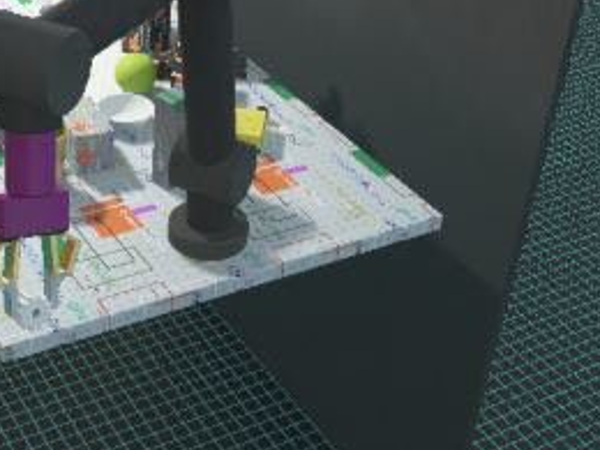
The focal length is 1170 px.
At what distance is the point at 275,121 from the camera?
2.103 metres

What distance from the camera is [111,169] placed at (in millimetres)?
1915

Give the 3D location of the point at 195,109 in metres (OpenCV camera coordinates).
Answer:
(-0.143, -0.158, 1.589)

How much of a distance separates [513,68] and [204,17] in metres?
0.663

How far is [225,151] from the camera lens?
1.649 m

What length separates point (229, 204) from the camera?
1.725 m

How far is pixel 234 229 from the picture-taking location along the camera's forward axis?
175.2cm

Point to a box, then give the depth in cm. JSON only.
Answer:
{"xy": [88, 139], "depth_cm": 186.0}

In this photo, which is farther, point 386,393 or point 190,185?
point 386,393

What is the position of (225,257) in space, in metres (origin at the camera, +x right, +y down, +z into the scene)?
(-0.111, 0.048, 1.739)

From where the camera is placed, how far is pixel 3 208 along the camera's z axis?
1.223 m

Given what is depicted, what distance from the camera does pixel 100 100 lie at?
2.033m

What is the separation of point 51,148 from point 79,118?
2.212ft

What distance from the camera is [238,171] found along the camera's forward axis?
1670 mm

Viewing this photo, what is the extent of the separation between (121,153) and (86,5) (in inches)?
28.56

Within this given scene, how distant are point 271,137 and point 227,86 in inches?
19.16
